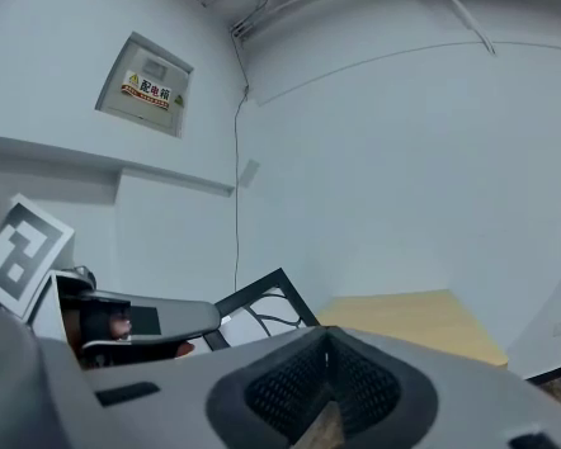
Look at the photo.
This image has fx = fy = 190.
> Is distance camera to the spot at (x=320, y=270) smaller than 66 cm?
No.
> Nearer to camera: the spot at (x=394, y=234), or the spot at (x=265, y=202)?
spot at (x=394, y=234)
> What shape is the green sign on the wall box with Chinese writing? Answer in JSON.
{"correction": "The sign is not green; it is mostly white with red and black.", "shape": "rectangular"}
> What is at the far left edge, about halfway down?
It is a tilted square marker with a blocky grey and white pattern.
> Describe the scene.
The view looks across a room with plain pale walls, with a grey gripper filling the bottom of the frame. A metal electrical box is set high in the wall at the upper left, and a thin cable runs down near the corner. A flat, light wood-coloured surface and a tilted dark frame are visible beyond the gripper.
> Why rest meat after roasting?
Resting lets the juices settle, so less liquid runs out when the meat is cut.
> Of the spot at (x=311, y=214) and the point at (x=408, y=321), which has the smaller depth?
point at (x=408, y=321)
